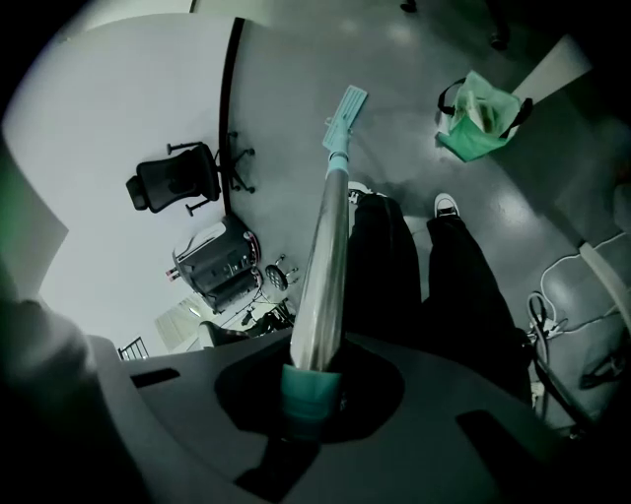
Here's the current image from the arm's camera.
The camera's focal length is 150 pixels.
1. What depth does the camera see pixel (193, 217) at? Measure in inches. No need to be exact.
approximately 61 inches
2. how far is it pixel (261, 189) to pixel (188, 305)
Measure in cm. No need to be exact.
approximately 347 centimetres
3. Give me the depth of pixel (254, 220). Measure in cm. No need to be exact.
approximately 166 centimetres
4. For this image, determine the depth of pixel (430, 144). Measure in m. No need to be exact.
approximately 0.42 metres
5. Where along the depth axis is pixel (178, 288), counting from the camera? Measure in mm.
approximately 1933 millimetres
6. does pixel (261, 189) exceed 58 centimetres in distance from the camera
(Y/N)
Y
